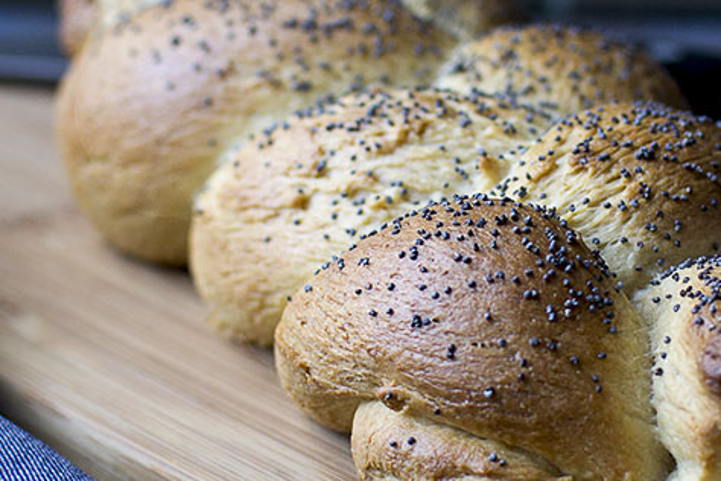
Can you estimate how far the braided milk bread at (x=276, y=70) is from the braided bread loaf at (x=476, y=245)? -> about 114 mm
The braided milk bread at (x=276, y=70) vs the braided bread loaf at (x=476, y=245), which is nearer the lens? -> the braided bread loaf
